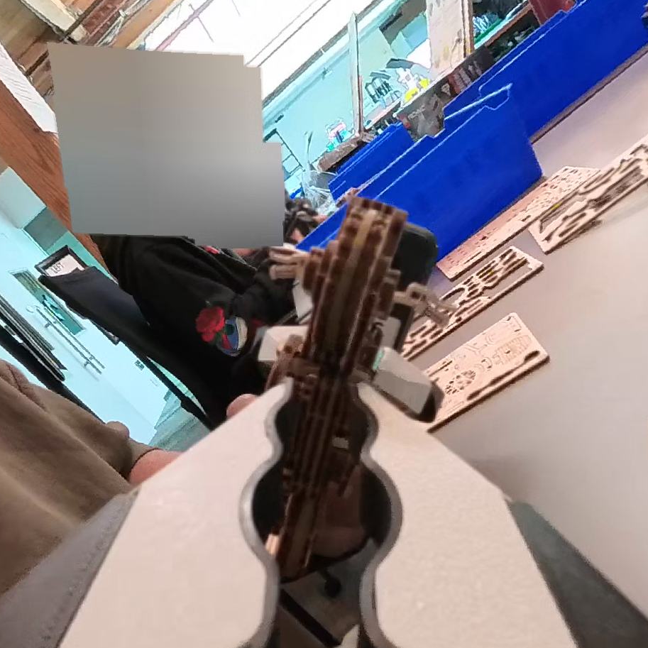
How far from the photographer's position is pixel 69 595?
71mm

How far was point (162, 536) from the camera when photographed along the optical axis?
8.1cm

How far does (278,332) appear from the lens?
0.771 feet

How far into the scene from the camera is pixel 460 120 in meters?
0.835

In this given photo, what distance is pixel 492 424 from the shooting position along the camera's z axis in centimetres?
33.1

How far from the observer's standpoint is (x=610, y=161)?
595mm

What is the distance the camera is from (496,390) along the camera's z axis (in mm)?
357

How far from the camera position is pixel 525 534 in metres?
0.083
